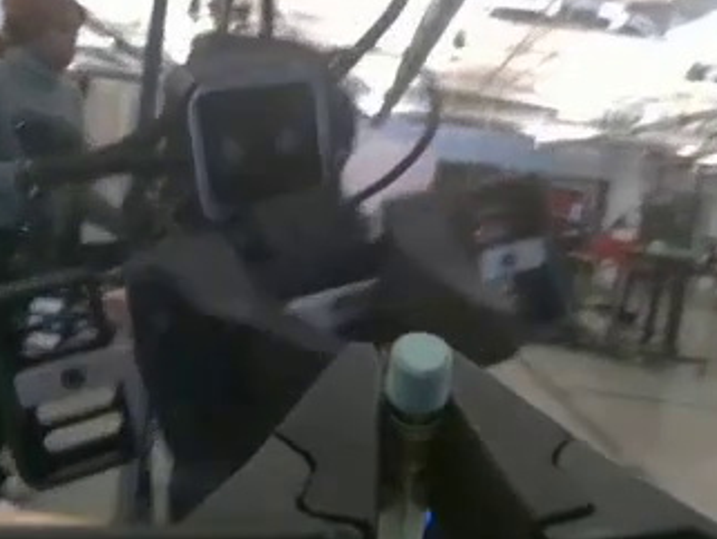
Of the thin pale pen at (409, 455) and pixel (557, 233), the one with the larger depth is pixel (557, 233).
The actual distance between the thin pale pen at (409, 455) and pixel (246, 90) is close to 16.9 cm.
From where the picture was taken, pixel (235, 137) is about 23.7 cm away.
Relative to pixel (246, 90), pixel (660, 258) is further back by 434.4 cm.
The image puts pixel (541, 468) at a depth of 7.1 cm.
